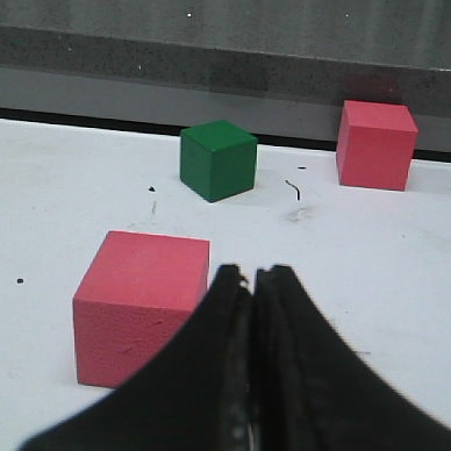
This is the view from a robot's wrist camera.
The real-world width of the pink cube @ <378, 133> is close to seven centimetres.
